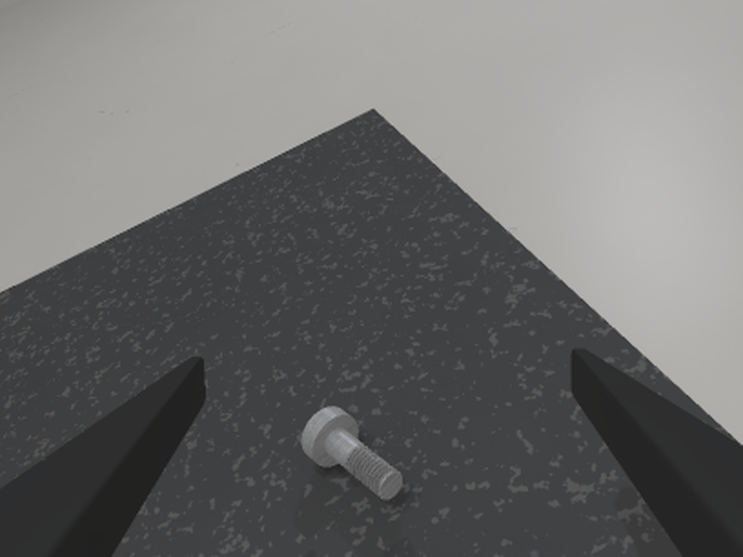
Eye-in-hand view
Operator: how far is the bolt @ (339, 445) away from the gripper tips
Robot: 5.3 centimetres
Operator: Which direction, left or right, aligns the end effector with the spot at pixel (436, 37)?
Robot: right
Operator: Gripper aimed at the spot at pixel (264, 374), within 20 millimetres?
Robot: no
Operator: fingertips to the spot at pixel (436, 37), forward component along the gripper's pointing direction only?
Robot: 28.7 centimetres
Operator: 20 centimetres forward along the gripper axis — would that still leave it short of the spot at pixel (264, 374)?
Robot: no
